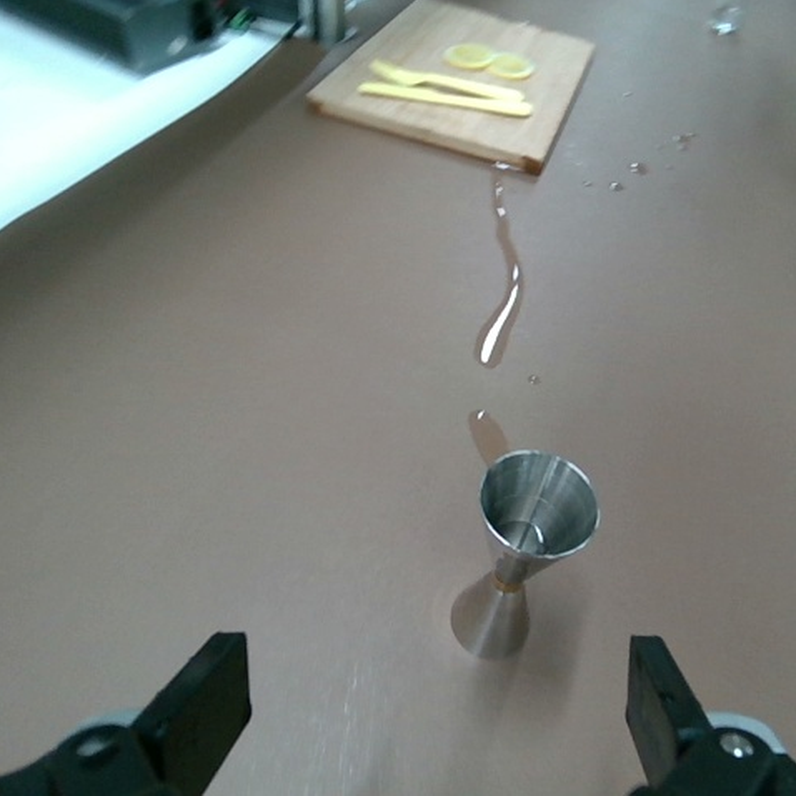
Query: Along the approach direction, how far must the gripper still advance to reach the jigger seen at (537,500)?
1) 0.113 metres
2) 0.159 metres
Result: 1)
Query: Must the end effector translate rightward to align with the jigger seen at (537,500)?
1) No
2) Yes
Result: 2)
